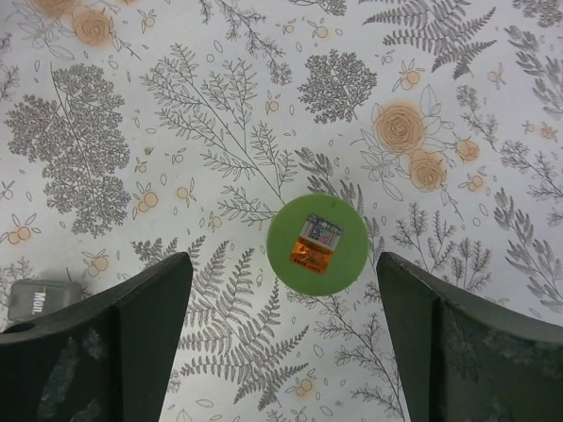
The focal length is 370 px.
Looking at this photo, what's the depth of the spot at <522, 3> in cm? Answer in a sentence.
In camera coordinates, the spot at <522, 3> has a depth of 30.4 cm.
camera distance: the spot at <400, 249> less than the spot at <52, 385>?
nope
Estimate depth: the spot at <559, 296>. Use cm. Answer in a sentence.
Relative to the camera, the spot at <559, 296> sits at a depth of 28.8 cm.
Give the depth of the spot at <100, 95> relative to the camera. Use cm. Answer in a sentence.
The depth of the spot at <100, 95> is 28.4 cm.
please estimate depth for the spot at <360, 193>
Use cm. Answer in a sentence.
The spot at <360, 193> lies at roughly 28.7 cm from the camera.
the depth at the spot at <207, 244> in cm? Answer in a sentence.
From the lens, the spot at <207, 244> is about 27.9 cm away.
